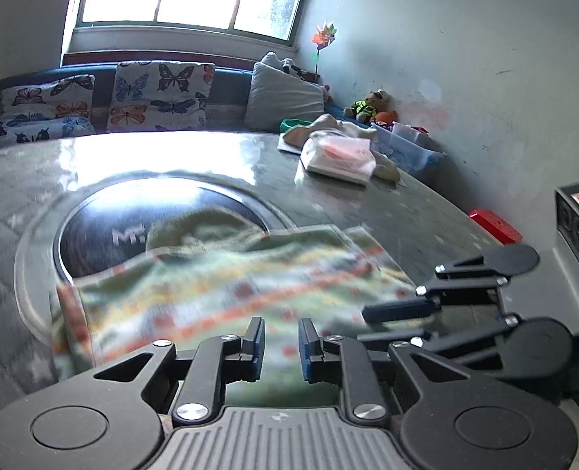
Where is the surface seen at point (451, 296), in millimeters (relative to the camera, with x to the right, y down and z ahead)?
(118, 43, 196)

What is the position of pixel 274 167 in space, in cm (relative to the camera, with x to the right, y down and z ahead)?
(-2.6, -11.7, 51.5)

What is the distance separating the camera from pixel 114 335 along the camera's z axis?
0.530 ft

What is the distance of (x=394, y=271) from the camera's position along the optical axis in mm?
317

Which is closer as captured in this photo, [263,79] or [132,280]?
[132,280]

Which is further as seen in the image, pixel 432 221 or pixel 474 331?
pixel 432 221

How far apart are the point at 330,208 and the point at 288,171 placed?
12.8 centimetres

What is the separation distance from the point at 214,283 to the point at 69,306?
112mm

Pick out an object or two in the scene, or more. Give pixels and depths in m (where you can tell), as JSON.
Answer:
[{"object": "grey patterned glossy table", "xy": [14, 209]}, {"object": "pink-white tissue pack", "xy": [341, 156], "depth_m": 0.526}, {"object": "blue bin", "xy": [411, 148], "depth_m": 1.579}, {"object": "green garment", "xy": [214, 291], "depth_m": 0.219}, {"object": "round black hotplate", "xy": [124, 225], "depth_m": 0.290}]

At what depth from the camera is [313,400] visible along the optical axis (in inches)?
6.39

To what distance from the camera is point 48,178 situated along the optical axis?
32.3 cm

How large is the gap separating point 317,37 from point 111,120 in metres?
1.651

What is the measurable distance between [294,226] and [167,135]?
1.167 feet

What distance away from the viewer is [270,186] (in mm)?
447

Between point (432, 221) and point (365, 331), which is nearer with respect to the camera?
point (365, 331)

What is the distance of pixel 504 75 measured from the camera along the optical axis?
1.240 meters

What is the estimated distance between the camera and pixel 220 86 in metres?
1.803

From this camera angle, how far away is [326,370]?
9.7 centimetres
